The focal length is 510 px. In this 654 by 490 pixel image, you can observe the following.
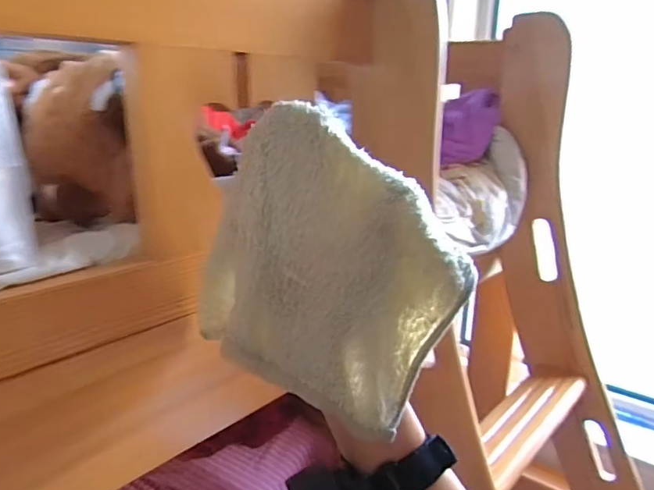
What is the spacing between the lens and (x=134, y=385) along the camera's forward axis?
1.216ft

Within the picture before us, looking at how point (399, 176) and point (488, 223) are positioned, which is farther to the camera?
point (488, 223)

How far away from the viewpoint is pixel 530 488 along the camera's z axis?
1.027m

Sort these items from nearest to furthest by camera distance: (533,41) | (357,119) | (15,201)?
(15,201)
(357,119)
(533,41)

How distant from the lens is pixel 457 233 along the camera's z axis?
2.173 feet

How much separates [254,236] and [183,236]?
7.5cm

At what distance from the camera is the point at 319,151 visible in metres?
0.322

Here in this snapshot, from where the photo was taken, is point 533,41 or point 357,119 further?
point 533,41

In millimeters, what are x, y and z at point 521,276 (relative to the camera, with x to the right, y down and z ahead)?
(310, 53, 835)

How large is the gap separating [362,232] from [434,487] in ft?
0.563

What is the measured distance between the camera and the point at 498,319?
2.955 feet

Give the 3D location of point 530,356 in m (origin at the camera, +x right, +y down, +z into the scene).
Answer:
(0.331, 0.184, 0.839)

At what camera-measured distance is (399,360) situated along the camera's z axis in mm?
320

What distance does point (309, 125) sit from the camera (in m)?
0.327

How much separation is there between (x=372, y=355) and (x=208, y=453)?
1075mm

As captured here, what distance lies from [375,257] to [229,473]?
1103mm

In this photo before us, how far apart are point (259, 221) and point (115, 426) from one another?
192 millimetres

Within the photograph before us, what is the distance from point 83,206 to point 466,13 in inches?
40.06

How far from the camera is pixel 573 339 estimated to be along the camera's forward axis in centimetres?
79.7

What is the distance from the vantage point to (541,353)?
82.2cm

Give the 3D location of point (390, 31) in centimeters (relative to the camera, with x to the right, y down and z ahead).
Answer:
(5.8, -19.8, 49.5)

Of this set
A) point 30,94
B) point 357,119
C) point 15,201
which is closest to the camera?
point 15,201

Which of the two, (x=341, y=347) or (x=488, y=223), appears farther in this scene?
(x=488, y=223)
